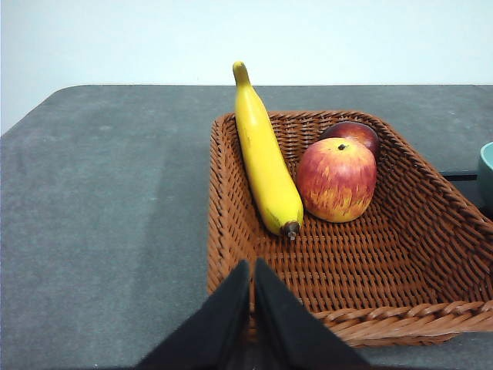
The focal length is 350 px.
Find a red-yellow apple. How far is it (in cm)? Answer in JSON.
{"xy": [337, 179], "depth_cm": 29.0}
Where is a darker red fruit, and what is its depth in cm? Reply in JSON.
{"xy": [354, 133], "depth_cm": 35.3}
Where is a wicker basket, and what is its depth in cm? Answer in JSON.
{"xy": [431, 232], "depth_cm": 27.8}
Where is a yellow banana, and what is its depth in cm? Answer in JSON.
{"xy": [266, 162], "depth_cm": 32.8}
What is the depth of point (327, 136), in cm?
36.2
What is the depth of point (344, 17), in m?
0.70
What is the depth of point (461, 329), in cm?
17.9
